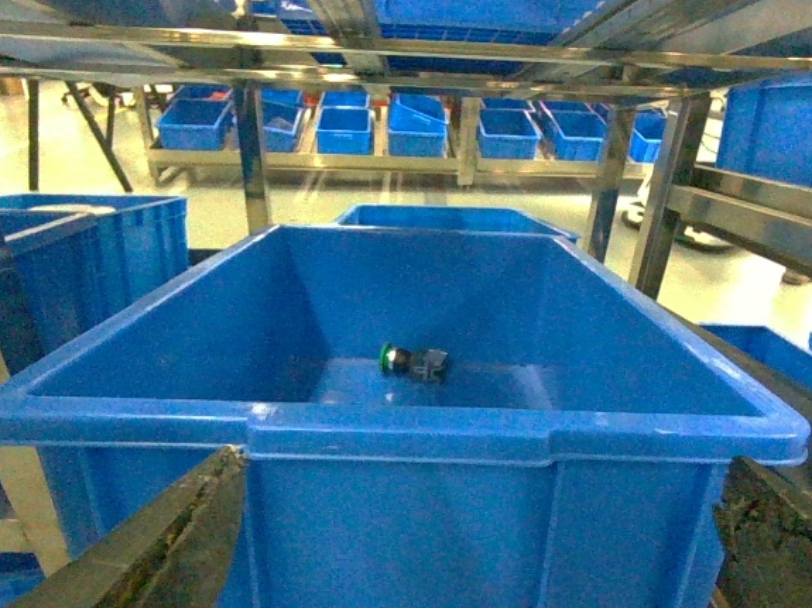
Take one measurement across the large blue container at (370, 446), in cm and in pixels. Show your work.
Physical size ≈ 31.1 cm
Opposite edges: (37, 446), (804, 446)
Apparent size = 804 - 37 = 767 px
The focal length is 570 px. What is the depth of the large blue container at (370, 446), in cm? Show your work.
Distance from the camera = focal length · physical size / apparent size = 570 · 31.1 / 767 = 23.1 cm
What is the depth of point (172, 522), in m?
0.079
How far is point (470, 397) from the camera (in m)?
0.643
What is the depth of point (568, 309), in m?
0.584
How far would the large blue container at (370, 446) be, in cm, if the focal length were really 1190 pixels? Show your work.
Distance from the camera = focal length · physical size / apparent size = 1190 · 31.1 / 767 = 48.3 cm
